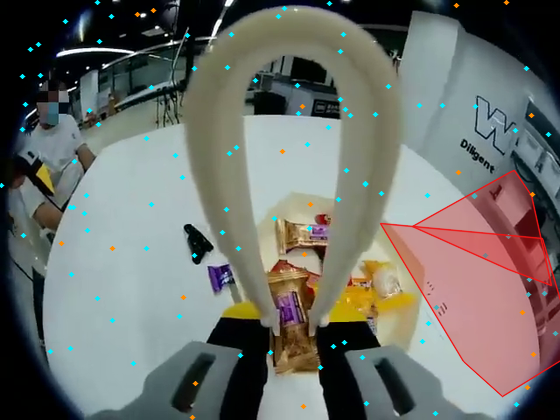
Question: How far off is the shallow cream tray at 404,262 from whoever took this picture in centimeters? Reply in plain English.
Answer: About 19.6 centimeters from the camera.

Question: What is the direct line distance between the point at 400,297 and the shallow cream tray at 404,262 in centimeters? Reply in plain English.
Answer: The distance is about 5.4 centimeters.

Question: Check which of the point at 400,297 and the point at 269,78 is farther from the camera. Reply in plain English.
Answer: The point at 269,78 is further away.

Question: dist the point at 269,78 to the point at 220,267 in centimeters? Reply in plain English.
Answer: Looks like 475.9 centimeters.

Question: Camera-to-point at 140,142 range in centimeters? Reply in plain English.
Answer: I'd say 35.8 centimeters.

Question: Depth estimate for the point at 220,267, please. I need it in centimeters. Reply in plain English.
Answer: I'd say 17.0 centimeters.

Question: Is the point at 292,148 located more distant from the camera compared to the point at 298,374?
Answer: Yes

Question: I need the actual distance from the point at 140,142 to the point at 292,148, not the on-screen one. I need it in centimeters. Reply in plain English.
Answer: 43.4 centimeters or so.

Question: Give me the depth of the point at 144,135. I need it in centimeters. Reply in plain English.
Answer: Its depth is about 39.1 centimeters.

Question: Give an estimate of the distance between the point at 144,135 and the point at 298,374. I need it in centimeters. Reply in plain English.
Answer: My estimate is 65.7 centimeters.

